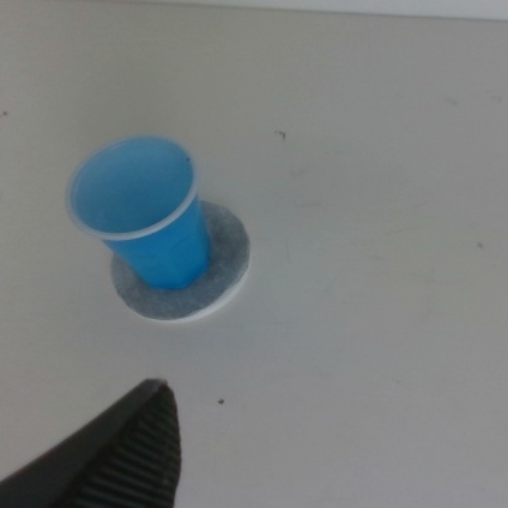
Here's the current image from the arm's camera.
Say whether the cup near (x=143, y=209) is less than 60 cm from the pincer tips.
yes
